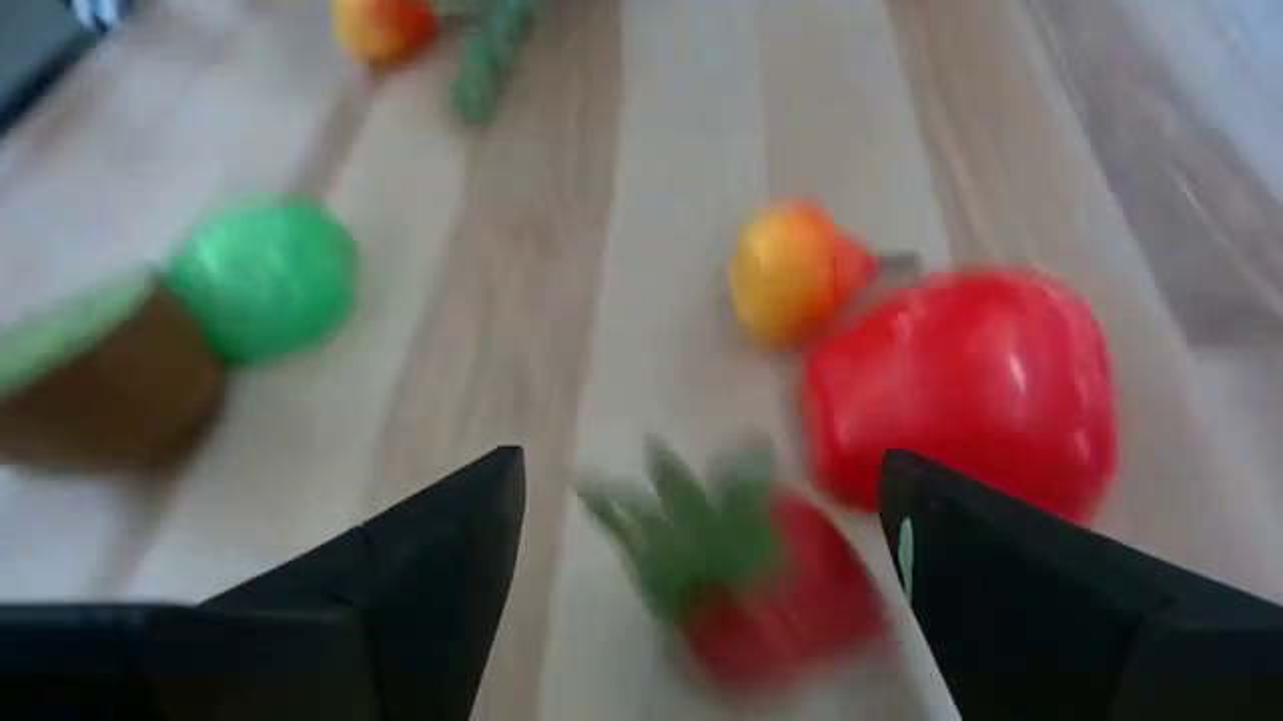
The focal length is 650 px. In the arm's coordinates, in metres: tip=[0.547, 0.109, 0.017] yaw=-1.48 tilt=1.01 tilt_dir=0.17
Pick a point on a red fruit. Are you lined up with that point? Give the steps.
Red fruit: pixel (963, 391)
Spot straight below the gripper: (708, 508)
Error right in the image ≈ 0.046 m
Error up in the image ≈ 0.014 m
Image right, in the arm's axes = (cos(yaw), sin(yaw)) = (cos(-1.48), sin(-1.48)) = (0.091, -0.996)
Image up, in the arm's axes = (-sin(yaw), cos(yaw)) = (0.996, 0.091)
Move = error right × image right + error up × image up = 0.046 × (0.091, -0.996) + 0.014 × (0.996, 0.091) = (0.018, -0.045) m
Goal = tip + move = (0.547, 0.109) + (0.018, -0.045) = (0.565, 0.064) m
Length of the move = √(0.018² + (-0.045)²) = 0.048 m
Lined up (within 0.02 m)? 0.048 ≥ 0.02, so no
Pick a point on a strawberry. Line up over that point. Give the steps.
Strawberry: pixel (772, 589)
Spot straight below the gripper: (708, 508)
Error right in the image ≈ 0.010 m
Error up in the image ≈ -0.015 m
Image right, in the arm's axes = (cos(yaw), sin(yaw)) = (cos(-1.48), sin(-1.48)) = (0.091, -0.996)
Image up, in the arm's axes = (-sin(yaw), cos(yaw)) = (0.996, 0.091)
Move = error right × image right + error up × image up = 0.010 × (0.091, -0.996) + (-0.015) × (0.996, 0.091) = (-0.014, -0.011) m
Goal = tip + move = (0.547, 0.109) + (-0.014, -0.011) = (0.533, 0.098) m
Length of the move = √((-0.014)² + (-0.011)²) = 0.018 m
Lined up to begin with (within 0.02 m)? 0.018 < 0.02, so yes
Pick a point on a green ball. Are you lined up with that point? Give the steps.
Green ball: pixel (263, 275)
Spot straight below the gripper: (708, 508)
Error right in the image ≈ -0.105 m
Error up in the image ≈ 0.062 m
Image right, in the arm's axes = (cos(yaw), sin(yaw)) = (cos(-1.48), sin(-1.48)) = (0.091, -0.996)
Image up, in the arm's axes = (-sin(yaw), cos(yaw)) = (0.996, 0.091)
Move = error right × image right + error up × image up = -0.105 × (0.091, -0.996) + 0.062 × (0.996, 0.091) = (0.052, 0.110) m
Goal = tip + move = (0.547, 0.109) + (0.052, 0.110) = (0.599, 0.219) m
Length of the move = √(0.052² + 0.110²) = 0.122 m
Lined up (within 0.02 m)? 0.122 ≥ 0.02, so no
